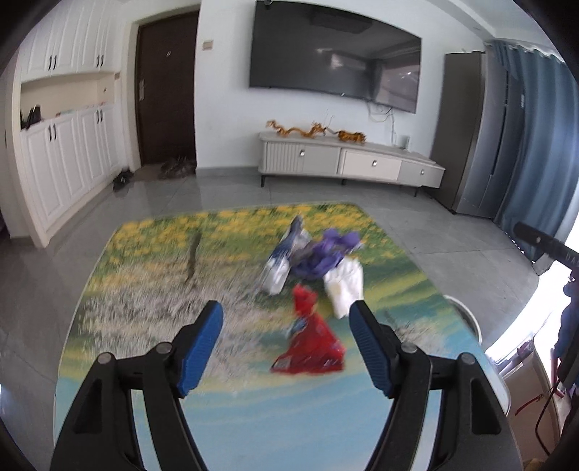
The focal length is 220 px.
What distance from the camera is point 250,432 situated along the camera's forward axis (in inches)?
6.06

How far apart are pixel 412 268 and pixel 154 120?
9.464ft

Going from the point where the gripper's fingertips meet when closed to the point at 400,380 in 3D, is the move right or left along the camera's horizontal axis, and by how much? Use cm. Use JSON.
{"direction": "right", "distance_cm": 3.9}

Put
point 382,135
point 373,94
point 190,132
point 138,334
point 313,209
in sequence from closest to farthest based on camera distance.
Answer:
point 138,334, point 313,209, point 373,94, point 382,135, point 190,132

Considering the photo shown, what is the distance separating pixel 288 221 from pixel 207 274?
0.210 m

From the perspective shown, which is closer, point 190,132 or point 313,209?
point 313,209

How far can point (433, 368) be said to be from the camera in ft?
0.200

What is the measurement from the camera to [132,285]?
0.285 m

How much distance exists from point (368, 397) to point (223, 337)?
0.181 meters

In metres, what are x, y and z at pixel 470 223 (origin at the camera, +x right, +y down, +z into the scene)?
(1.824, -0.205, 1.647)

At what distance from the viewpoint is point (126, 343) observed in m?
0.207

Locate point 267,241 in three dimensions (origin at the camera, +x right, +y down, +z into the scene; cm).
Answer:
(-3.5, -0.6, 40.3)

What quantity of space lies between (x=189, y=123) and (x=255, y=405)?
269.2cm

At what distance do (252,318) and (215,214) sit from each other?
0.281m

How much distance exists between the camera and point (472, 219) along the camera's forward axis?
5.685 ft

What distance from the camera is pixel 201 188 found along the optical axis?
1702 millimetres

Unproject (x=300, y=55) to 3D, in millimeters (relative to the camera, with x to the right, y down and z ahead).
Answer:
(115, -1523, 1314)

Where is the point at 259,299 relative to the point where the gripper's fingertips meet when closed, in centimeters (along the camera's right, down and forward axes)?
(-3.7, 3.9, 16.3)

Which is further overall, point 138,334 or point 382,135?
point 382,135

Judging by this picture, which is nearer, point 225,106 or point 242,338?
point 242,338

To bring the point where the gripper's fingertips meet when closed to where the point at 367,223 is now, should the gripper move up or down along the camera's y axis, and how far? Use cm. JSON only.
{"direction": "up", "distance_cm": 8.2}

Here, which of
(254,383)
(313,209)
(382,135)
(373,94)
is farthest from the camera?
(382,135)

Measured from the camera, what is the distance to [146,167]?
7.377 ft

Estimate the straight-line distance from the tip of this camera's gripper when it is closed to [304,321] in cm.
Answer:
8.6

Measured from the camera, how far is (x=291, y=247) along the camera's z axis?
0.979 feet

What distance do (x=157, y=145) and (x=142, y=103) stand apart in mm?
612

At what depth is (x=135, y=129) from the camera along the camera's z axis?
6.500ft
